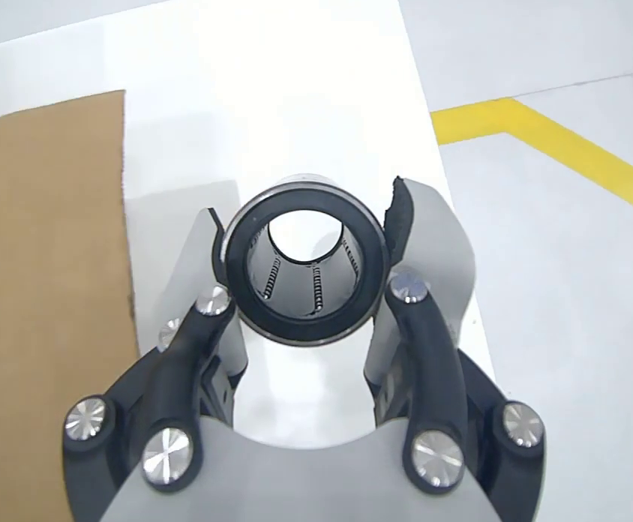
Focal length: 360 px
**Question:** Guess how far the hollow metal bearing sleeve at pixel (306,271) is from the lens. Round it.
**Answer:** 0.14 m.

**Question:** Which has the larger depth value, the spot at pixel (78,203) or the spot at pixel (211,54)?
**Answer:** The spot at pixel (211,54).

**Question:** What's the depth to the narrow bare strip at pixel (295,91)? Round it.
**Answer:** 0.34 m.

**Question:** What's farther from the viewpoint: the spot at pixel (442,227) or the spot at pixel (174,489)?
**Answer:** The spot at pixel (442,227).

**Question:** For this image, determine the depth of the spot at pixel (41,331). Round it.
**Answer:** 0.18 m.

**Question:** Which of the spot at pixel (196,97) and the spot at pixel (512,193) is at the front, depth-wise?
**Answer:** The spot at pixel (196,97).

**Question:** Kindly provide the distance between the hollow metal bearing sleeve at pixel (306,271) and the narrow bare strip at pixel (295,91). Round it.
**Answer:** 0.27 m.

